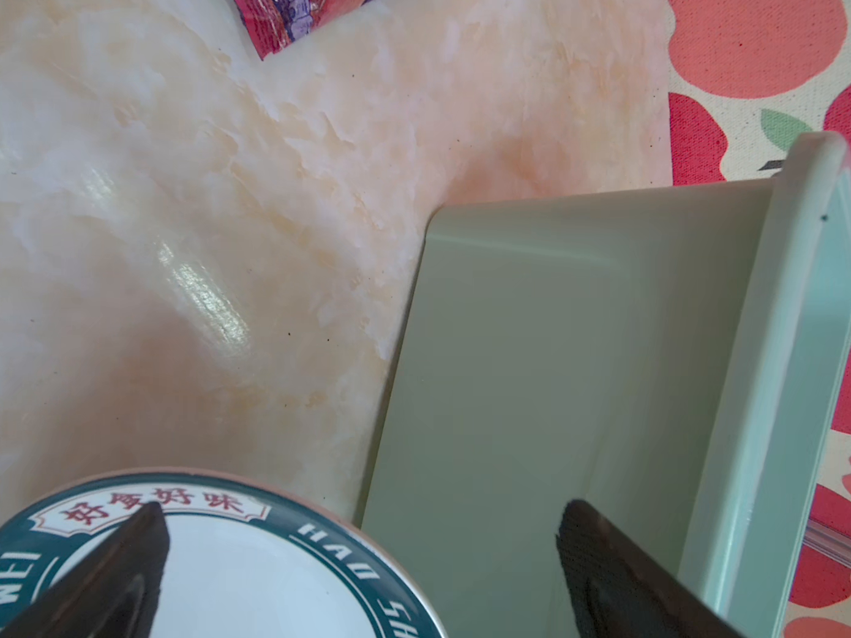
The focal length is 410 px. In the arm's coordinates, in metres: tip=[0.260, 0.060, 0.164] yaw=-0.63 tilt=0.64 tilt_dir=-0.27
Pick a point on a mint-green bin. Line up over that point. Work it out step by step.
Mint-green bin: pixel (629, 332)
Spot straight below the gripper: (194, 326)
Error right in the image ~ 0.148 m
Error up in the image ~ 0.010 m
Image right, in the arm's axes = (cos(yaw), sin(yaw)) = (cos(-0.63), sin(-0.63)) = (0.808, -0.589)
Image up, in the arm's axes = (-sin(yaw), cos(yaw)) = (0.589, 0.808)
Move = error right * image right + error up * image up = 0.148 * (0.808, -0.589) + 0.010 * (0.589, 0.808) = (0.125, -0.079) m
Target = tip + move = (0.260, 0.060) + (0.125, -0.079) = (0.385, -0.019) m
Length of the move = sqrt(0.125**2 + (-0.079)**2) = 0.148 m
Lined up already (within 0.02 m)? 0.148 >= 0.02, so no
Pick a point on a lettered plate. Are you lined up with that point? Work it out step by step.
Lettered plate: pixel (278, 585)
Spot straight below the gripper: (194, 326)
Error right in the image ~ -0.002 m
Error up in the image ~ -0.060 m
Image right, in the arm's axes = (cos(yaw), sin(yaw)) = (cos(-0.63), sin(-0.63)) = (0.808, -0.589)
Image up, in the arm's axes = (-sin(yaw), cos(yaw)) = (0.589, 0.808)
Move = error right * image right + error up * image up = -0.002 * (0.808, -0.589) + (-0.060) * (0.589, 0.808) = (-0.037, -0.047) m
Target = tip + move = (0.260, 0.060) + (-0.037, -0.047) = (0.223, 0.013) m
Length of the move = sqrt((-0.037)**2 + (-0.047)**2) = 0.060 m
Lined up (within 0.02 m)? 0.060 >= 0.02, so no
